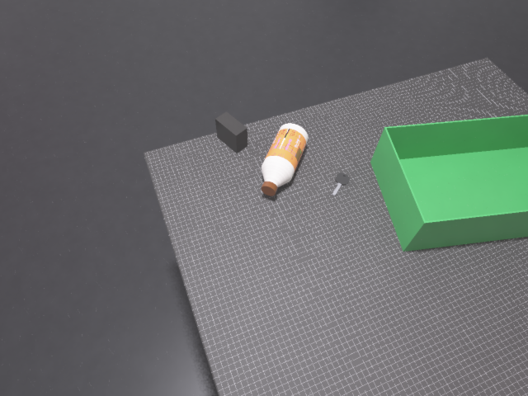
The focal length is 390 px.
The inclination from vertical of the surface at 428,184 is 90 degrees.
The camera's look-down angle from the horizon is 57 degrees.
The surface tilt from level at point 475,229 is 90 degrees.
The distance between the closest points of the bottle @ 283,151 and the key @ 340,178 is 3.3in.
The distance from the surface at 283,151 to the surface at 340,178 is 5.5in.
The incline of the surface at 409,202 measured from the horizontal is 90 degrees.
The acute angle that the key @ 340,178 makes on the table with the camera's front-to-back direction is 28 degrees.
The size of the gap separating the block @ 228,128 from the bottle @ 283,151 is 2.3in.
